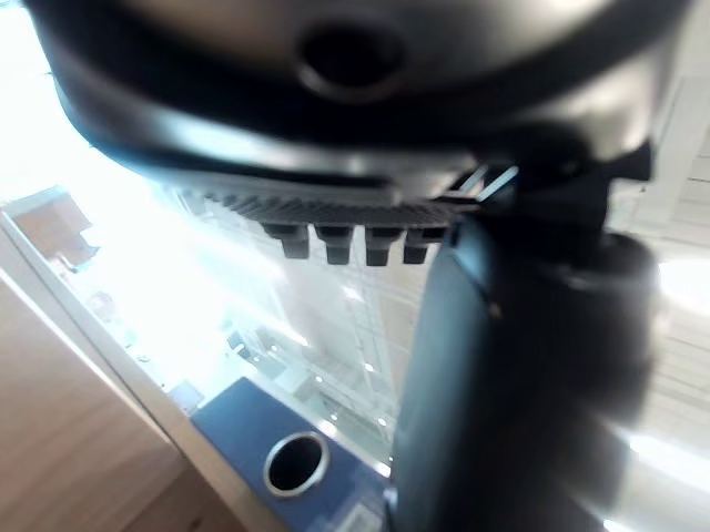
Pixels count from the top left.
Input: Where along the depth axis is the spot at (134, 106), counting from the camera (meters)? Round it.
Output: Roughly 0.04 meters
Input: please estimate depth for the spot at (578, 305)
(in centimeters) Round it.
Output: Roughly 5 centimeters
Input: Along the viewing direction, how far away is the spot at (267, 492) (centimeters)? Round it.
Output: Roughly 12 centimeters
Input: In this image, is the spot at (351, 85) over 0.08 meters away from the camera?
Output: No
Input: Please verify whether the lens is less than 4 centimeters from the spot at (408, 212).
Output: No
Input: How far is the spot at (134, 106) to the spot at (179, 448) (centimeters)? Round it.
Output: Roughly 10 centimeters
